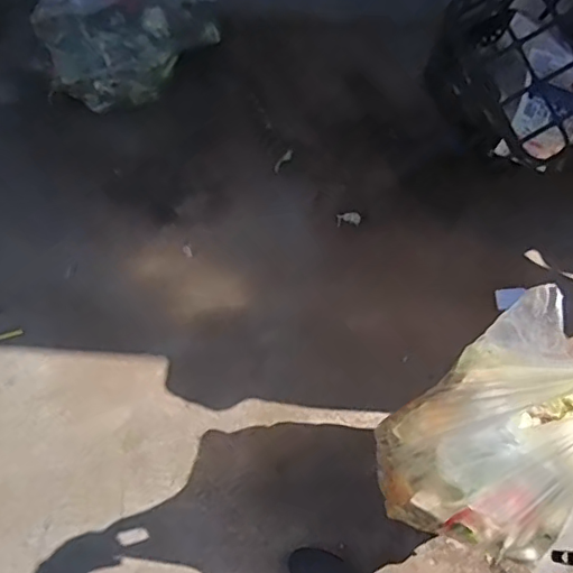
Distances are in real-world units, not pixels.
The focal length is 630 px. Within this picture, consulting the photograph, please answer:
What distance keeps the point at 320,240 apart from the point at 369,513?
2.494ft

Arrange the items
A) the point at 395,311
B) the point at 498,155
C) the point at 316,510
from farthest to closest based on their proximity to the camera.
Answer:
the point at 395,311
the point at 316,510
the point at 498,155

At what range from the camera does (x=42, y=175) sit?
1733mm

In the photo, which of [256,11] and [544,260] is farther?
[256,11]

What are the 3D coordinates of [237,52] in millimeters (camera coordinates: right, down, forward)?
(-139, -658, 1832)

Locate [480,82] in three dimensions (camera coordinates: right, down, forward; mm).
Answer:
(316, -330, 1049)

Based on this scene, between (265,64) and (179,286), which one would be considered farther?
(265,64)

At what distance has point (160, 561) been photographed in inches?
54.55

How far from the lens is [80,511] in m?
1.443

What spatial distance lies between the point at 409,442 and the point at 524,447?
27.5cm

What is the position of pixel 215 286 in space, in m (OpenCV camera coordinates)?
(-0.187, 0.002, 1.673)

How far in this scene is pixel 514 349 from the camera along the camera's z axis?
1026mm

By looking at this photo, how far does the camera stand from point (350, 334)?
1.748 m

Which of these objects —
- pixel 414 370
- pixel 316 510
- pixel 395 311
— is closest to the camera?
pixel 316 510

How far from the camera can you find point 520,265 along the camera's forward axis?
1.744 m

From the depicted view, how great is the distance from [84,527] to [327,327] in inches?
31.63

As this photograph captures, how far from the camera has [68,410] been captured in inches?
60.33

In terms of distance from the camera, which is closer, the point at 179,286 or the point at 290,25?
the point at 179,286

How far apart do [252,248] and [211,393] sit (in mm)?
433

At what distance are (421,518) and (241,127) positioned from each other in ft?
3.833

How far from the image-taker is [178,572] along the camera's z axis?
4.523 feet

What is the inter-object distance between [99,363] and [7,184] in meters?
0.567

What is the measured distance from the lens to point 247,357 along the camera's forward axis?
63.56 inches
